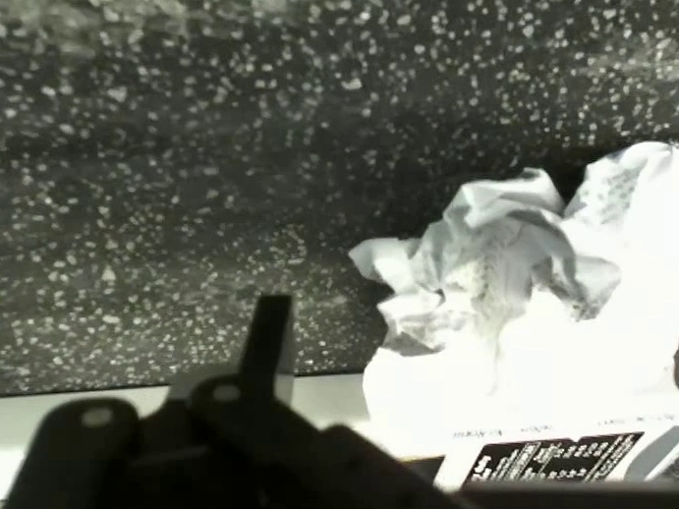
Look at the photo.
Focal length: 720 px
<question>What's the camera's distance to pixel (621, 178)? [m]</question>
<answer>0.176 metres</answer>
<question>Which is the more faraway one, pixel (431, 403) or pixel (586, 292)?</question>
<answer>pixel (431, 403)</answer>
<question>Distance of pixel (354, 226) from the lens? [m]</question>
<answer>0.196 metres</answer>
<question>Estimate the extra distance from the camera to pixel (319, 316) compared with pixel (580, 151). [m]</question>
<answer>0.040 metres</answer>
<question>What is the distance between the camera and pixel (137, 27)? [m]</question>
<answer>0.142 metres</answer>
